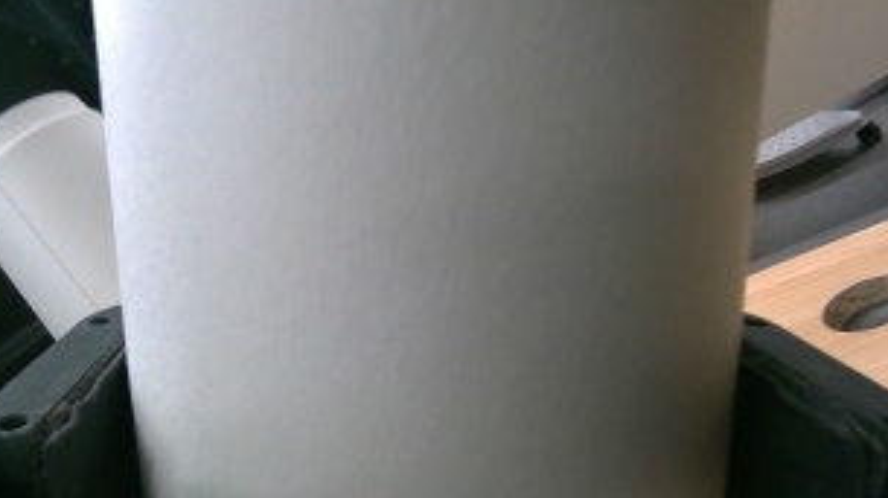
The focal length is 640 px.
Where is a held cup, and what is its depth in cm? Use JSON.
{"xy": [432, 304], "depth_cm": 5.5}
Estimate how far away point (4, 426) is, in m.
0.06
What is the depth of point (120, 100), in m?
0.06
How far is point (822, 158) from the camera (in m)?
1.73
